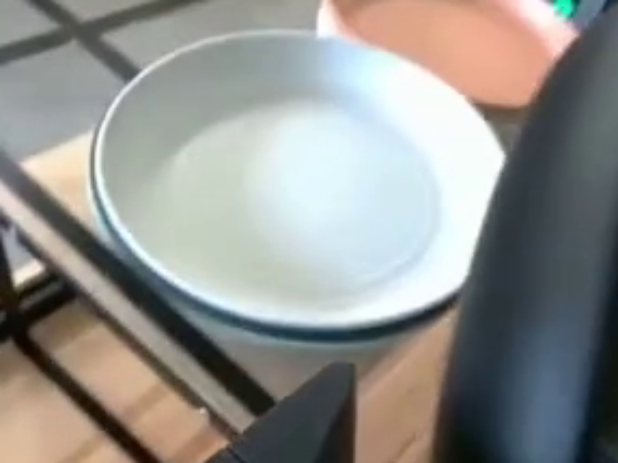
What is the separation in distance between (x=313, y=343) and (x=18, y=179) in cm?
15.0

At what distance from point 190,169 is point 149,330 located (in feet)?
0.338

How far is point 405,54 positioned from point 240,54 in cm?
14.1

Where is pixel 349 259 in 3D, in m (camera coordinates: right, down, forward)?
(0.020, 0.014, 0.333)

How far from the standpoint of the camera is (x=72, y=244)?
29.8cm

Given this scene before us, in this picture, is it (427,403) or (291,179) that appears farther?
(427,403)

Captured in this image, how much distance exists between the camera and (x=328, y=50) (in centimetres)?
39.7

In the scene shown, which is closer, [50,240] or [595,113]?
[595,113]

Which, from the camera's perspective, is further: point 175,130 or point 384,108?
point 384,108

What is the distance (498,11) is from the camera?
52.4cm

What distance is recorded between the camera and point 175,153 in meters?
0.358

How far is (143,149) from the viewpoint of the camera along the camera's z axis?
0.348 m

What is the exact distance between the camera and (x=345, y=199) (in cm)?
36.1

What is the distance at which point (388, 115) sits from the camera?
39.5 centimetres

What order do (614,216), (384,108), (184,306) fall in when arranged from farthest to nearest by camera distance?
(384,108) > (184,306) > (614,216)

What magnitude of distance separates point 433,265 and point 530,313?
0.794 feet

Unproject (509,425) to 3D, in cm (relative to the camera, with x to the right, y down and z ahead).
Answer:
(2.5, 2.4, 8.2)

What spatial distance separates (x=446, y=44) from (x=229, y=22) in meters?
2.054

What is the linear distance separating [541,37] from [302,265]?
297 millimetres

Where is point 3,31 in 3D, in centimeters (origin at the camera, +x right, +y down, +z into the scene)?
(-87.8, -57.8, 215.6)

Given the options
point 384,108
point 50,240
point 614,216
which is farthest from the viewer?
point 384,108

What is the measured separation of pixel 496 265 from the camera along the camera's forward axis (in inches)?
3.67

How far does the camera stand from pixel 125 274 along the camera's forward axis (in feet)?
0.948
